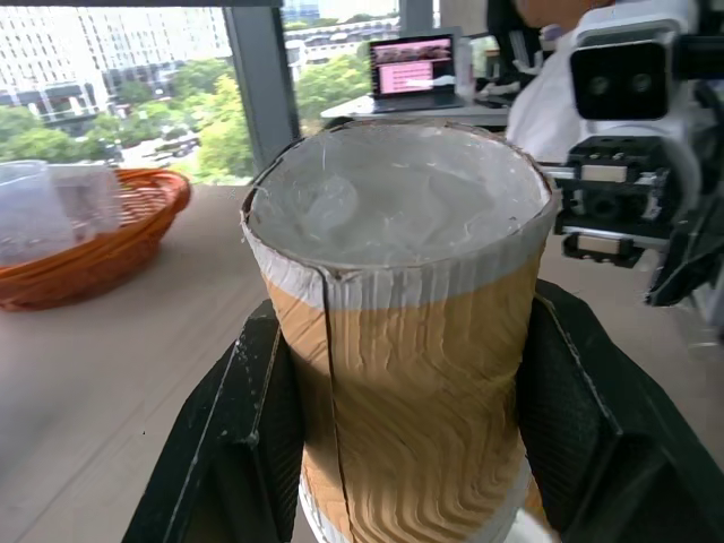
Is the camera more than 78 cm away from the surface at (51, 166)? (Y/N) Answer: N.
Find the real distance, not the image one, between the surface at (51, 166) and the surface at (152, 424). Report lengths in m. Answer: 0.348 m.
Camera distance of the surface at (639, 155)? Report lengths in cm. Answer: 18.0 cm.
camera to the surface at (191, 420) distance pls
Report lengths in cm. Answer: 6.3 cm.
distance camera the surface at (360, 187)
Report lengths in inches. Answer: 3.2 in.
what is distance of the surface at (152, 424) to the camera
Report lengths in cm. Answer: 28.9 cm.
